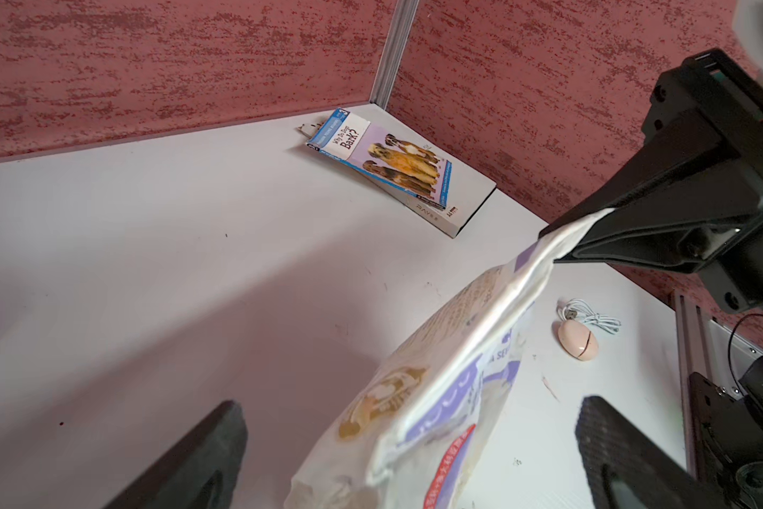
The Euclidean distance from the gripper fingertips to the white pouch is 1in.
